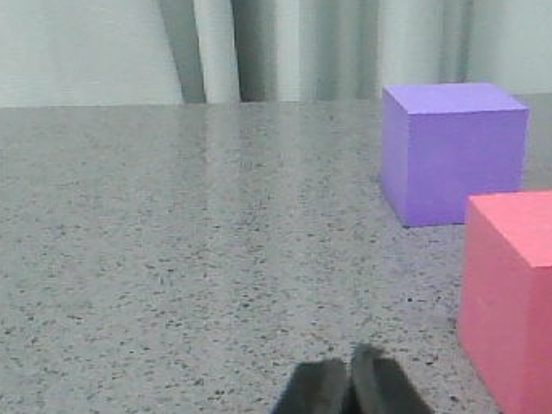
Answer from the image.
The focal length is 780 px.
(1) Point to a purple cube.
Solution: [454, 150]
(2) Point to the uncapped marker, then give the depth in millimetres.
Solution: No uncapped marker in view.
